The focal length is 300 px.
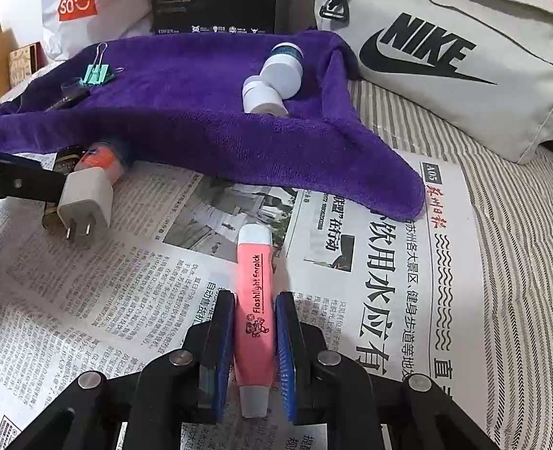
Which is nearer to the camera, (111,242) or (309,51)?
(111,242)

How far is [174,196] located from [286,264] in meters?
0.078

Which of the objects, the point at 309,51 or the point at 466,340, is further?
the point at 309,51

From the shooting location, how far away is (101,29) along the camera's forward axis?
340 mm

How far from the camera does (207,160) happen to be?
17.4 cm

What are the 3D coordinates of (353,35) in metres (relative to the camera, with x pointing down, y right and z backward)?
(-0.206, 0.088, -0.269)

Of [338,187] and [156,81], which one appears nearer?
[338,187]

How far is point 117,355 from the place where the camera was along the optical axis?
102 millimetres

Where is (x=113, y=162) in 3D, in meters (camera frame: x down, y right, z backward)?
(-0.039, -0.101, -0.162)

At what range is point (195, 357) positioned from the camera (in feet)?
0.255

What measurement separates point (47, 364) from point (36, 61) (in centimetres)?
89.5

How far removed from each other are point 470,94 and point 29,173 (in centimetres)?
35.1

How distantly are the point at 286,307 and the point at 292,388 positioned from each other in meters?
0.038

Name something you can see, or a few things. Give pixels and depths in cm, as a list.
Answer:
- pink highlighter (255, 303): 11.4 cm
- newspaper (105, 312): 11.6 cm

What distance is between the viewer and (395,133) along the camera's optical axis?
233mm

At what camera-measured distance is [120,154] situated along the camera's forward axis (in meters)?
0.166

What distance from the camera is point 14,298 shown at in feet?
0.358

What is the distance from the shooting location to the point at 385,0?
0.747 feet
